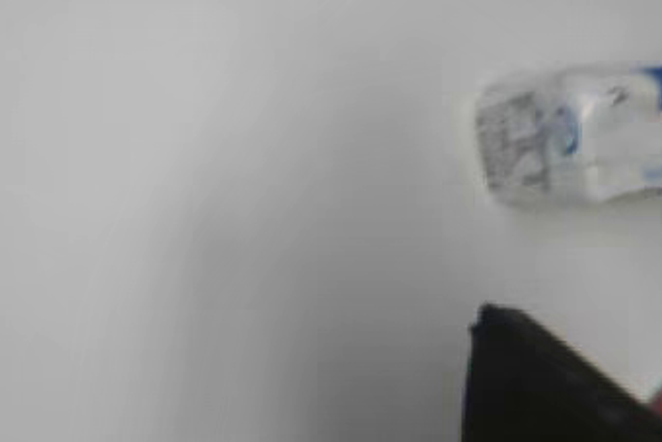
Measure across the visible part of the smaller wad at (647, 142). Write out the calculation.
True size: about 3.5 cm
Opposite edges: (640, 67), (653, 192)
Apparent size = sqrt((653 - 640)^2 + (192 - 67)^2) = 126 px
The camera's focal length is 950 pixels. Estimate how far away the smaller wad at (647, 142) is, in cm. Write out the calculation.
Distance = focal length * true size / apparent size = 950 * 3.5 / 126 = 26.4 cm
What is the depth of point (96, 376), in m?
0.373
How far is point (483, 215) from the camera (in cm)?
36.9
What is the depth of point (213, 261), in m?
0.373
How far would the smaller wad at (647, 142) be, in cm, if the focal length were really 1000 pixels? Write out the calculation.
Distance = focal length * true size / apparent size = 1000 * 3.5 / 126 = 27.8 cm
